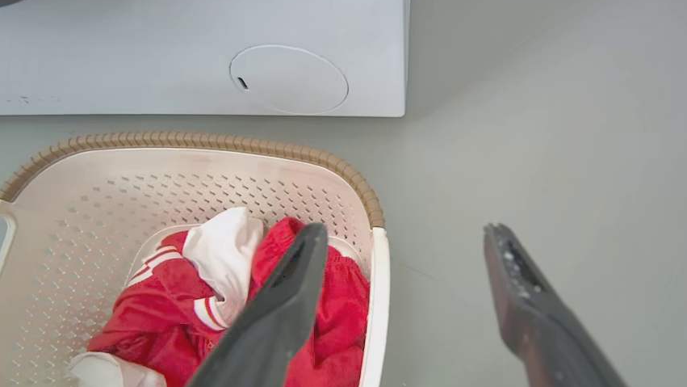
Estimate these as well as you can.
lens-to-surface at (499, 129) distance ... 45.7 cm
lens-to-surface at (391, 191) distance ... 44.0 cm
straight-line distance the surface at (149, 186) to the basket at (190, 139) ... 8.8 cm
